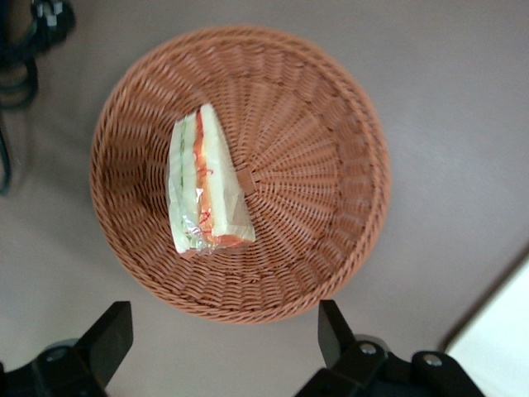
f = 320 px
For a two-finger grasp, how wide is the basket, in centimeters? The basket: about 29.2 cm.
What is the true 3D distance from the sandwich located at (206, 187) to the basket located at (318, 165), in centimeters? Estimated: 13.5 cm.
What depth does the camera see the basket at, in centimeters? That's 34.5 cm.
